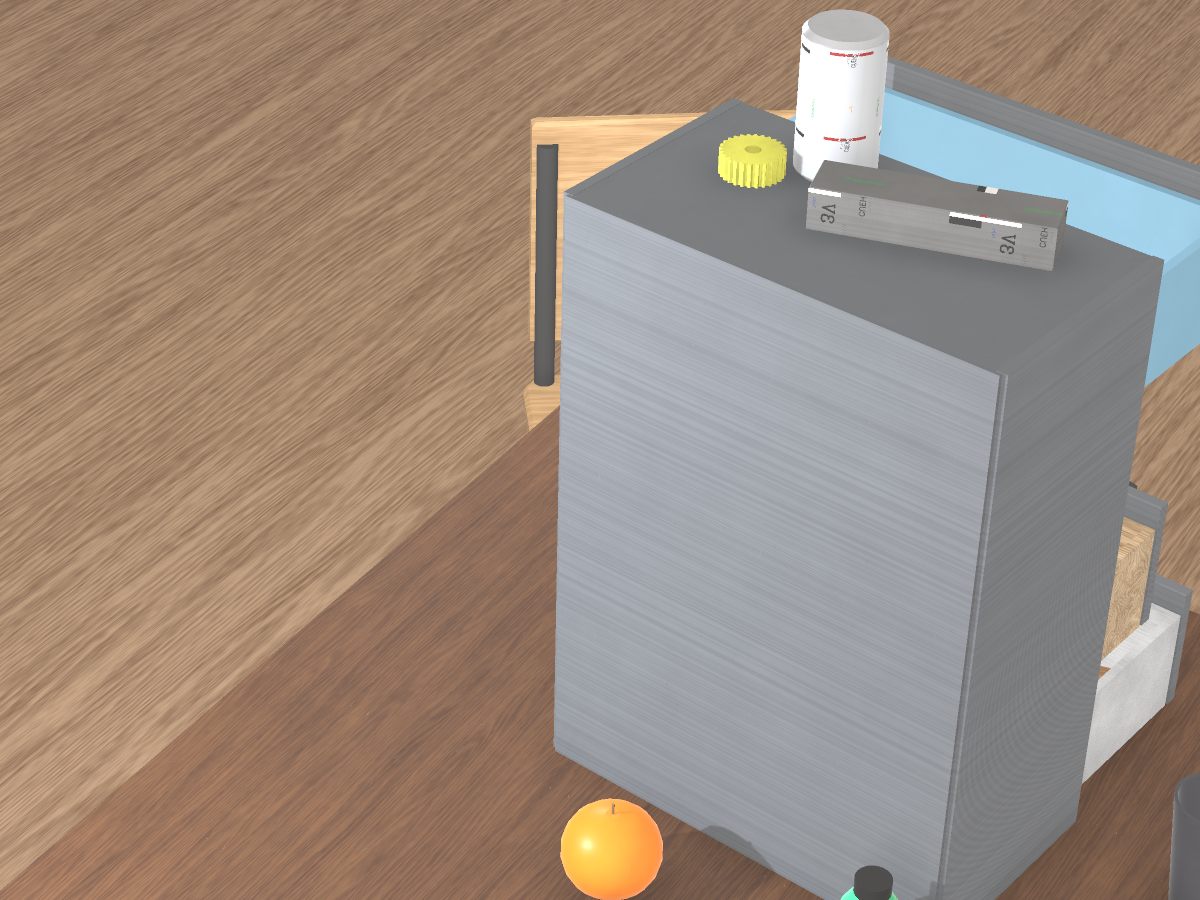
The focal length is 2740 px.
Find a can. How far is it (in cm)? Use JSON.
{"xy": [840, 90], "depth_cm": 206.2}
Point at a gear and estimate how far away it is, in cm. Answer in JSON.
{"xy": [752, 161], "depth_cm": 210.1}
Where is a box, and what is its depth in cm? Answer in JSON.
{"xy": [937, 215], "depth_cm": 201.4}
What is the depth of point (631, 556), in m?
2.218
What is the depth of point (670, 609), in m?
2.214
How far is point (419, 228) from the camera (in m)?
5.010
